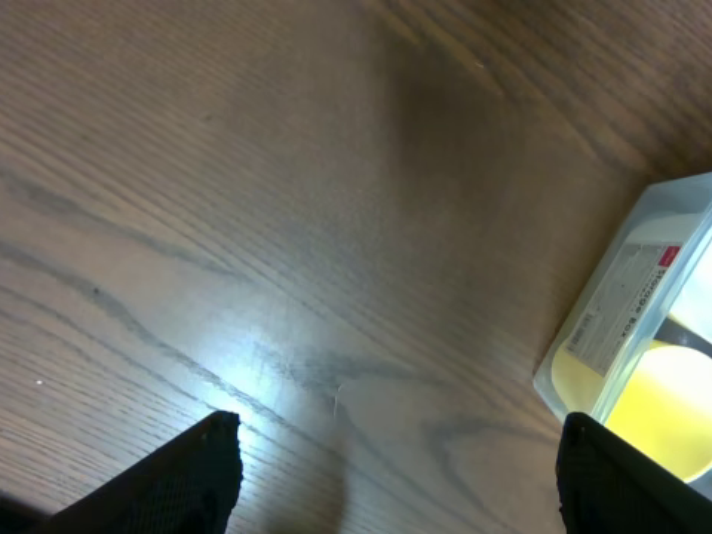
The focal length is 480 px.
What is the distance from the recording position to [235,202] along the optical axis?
0.305 meters

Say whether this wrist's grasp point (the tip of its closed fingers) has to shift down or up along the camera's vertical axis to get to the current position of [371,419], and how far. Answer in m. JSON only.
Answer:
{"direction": "down", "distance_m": 0.068}

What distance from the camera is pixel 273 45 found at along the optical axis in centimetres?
29.4

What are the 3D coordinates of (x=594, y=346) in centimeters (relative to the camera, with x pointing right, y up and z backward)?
(13.4, -4.5, -26.1)

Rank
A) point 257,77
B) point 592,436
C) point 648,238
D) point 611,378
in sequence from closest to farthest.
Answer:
point 592,436, point 611,378, point 648,238, point 257,77

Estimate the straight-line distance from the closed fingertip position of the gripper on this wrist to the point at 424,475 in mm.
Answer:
262

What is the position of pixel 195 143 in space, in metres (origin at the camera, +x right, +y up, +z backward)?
(-0.097, 0.075, -0.300)

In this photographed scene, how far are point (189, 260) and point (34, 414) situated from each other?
140mm

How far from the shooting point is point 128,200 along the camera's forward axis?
0.304 meters

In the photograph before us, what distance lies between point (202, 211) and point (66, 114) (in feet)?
0.314

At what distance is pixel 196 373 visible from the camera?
317 millimetres

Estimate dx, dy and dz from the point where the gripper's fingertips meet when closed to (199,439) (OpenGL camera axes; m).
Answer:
(-0.032, 0.006, 0.014)

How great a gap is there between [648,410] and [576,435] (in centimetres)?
20.4

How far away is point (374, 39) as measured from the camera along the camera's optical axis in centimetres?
29.5

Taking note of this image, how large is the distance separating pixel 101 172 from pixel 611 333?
309 millimetres

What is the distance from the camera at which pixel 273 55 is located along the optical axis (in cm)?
29.5

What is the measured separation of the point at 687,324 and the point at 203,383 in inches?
11.28

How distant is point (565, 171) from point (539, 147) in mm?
24

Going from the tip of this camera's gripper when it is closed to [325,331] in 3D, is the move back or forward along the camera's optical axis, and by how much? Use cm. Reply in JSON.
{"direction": "forward", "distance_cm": 22.1}

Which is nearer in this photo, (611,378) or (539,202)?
(611,378)

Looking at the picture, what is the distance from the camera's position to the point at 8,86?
295 millimetres

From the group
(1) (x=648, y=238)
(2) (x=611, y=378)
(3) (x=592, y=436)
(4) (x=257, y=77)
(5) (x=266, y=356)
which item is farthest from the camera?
(5) (x=266, y=356)

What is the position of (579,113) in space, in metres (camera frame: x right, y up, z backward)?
(0.145, 0.100, -0.302)

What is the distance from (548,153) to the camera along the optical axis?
304 mm

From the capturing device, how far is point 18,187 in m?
0.302

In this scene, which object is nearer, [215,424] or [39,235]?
[215,424]
